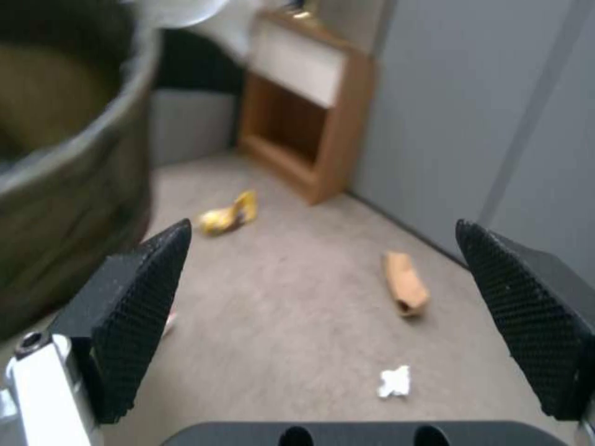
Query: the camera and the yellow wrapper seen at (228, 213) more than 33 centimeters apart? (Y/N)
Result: Y.
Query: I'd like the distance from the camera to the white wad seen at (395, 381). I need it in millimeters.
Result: Roughly 570 millimeters.
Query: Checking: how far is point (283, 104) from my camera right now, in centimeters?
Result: Roughly 133.0 centimeters.
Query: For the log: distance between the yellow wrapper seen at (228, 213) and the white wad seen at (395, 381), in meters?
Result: Roughly 0.509 meters.
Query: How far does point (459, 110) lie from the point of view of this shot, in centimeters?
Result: Roughly 106.7 centimeters.
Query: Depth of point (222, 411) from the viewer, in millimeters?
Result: Roughly 426 millimeters.
